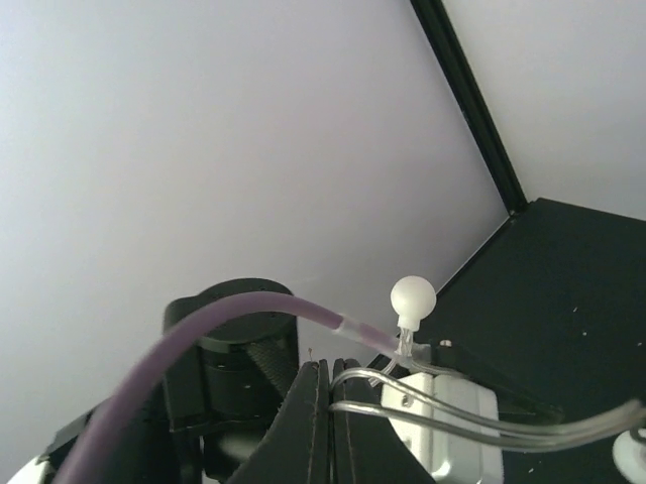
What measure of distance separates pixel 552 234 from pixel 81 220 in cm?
71.8

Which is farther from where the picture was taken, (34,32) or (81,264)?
(81,264)

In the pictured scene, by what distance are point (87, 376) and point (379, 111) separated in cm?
58.4

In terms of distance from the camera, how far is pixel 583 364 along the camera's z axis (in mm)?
502

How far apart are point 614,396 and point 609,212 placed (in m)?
0.31

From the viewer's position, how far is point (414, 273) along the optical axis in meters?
0.75

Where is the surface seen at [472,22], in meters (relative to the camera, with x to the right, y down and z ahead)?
(0.220, -0.315, 0.558)

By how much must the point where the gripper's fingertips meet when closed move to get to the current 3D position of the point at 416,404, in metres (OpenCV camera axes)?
(0.037, 0.033, 0.066)

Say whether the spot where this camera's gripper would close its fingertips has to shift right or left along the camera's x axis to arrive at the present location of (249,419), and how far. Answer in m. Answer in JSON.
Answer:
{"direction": "left", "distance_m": 0.039}

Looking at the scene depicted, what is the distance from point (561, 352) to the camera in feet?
1.73

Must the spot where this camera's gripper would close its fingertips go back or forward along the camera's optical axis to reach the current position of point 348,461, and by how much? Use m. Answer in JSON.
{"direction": "back", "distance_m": 0.037}

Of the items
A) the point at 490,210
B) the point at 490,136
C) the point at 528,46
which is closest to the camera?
the point at 528,46

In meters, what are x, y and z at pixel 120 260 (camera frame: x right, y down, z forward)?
(-0.267, 0.023, 0.529)

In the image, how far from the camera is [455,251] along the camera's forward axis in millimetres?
781

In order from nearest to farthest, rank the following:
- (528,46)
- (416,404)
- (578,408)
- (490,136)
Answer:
(416,404) < (578,408) < (528,46) < (490,136)

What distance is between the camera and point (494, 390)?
0.763 feet

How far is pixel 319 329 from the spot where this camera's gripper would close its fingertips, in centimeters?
60.7

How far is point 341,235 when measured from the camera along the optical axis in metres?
0.66

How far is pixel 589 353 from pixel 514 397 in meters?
0.37

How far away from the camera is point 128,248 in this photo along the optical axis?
529mm

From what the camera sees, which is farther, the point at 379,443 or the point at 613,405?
the point at 613,405

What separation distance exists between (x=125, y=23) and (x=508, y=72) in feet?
1.70

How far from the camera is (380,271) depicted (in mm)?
717

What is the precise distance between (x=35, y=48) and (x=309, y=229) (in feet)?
1.33

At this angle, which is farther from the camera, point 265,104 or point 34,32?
point 265,104

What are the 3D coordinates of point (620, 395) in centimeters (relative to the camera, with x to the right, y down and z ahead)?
(35.3, 17.9, 45.7)

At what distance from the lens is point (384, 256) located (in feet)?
2.33
